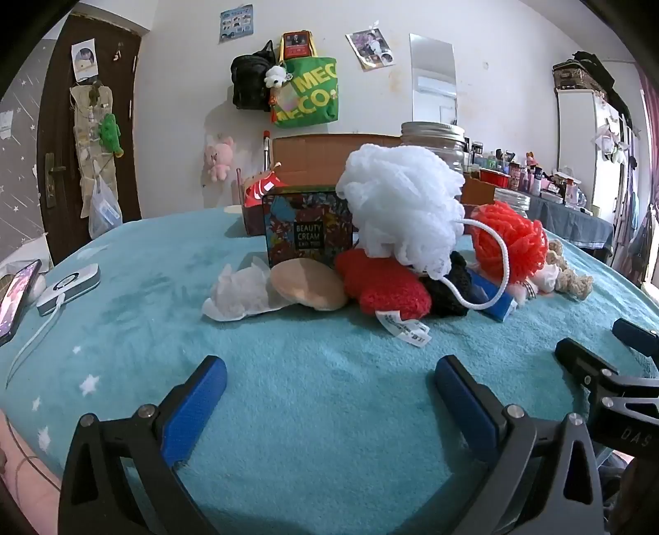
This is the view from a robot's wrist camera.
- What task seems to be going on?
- Grippers seem to be about to pick up or sort the bath puffs and other items on a cloth-covered surface.
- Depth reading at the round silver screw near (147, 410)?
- About 2.4 inches from the camera.
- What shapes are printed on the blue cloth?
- Small white stars
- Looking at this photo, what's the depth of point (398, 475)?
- Roughly 2.6 inches from the viewpoint.
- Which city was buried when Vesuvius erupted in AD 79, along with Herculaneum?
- Pompeii was buried along with Herculaneum.
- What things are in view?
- Bath puffs, a glass jar, a phone, bags, a mirror, a door, grippers
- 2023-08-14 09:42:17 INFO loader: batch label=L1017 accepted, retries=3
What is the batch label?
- L1017
